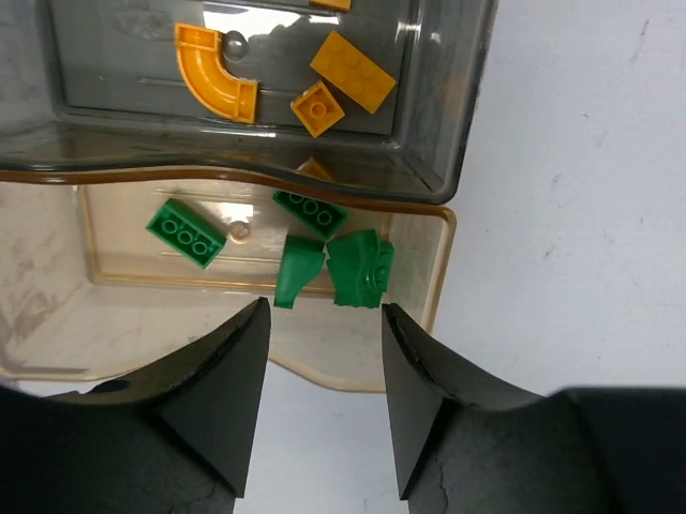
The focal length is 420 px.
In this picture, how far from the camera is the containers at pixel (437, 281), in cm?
15.2 centimeters.
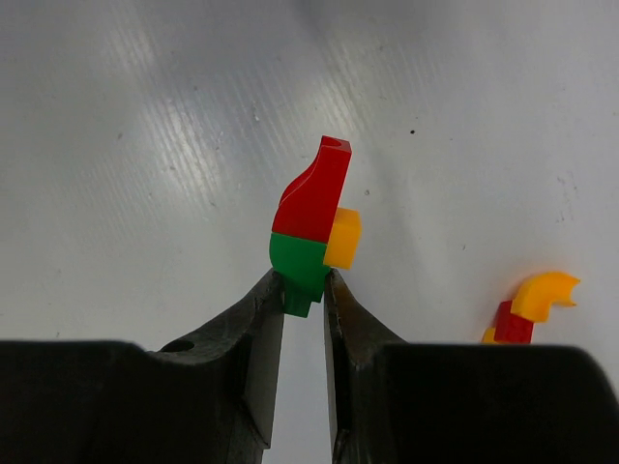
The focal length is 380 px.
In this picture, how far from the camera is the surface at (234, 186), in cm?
21.4 centimeters.
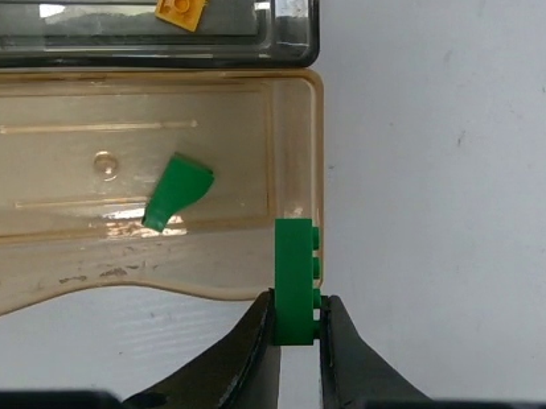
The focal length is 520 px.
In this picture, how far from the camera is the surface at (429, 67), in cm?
24.1 centimeters.
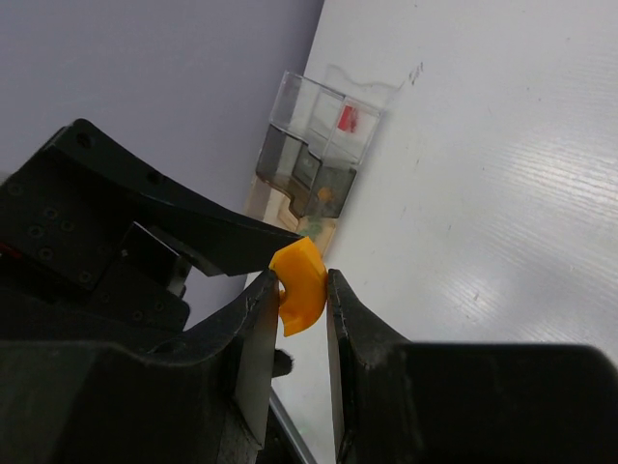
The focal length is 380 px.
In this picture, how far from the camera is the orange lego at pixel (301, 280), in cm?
13.5 centimeters.
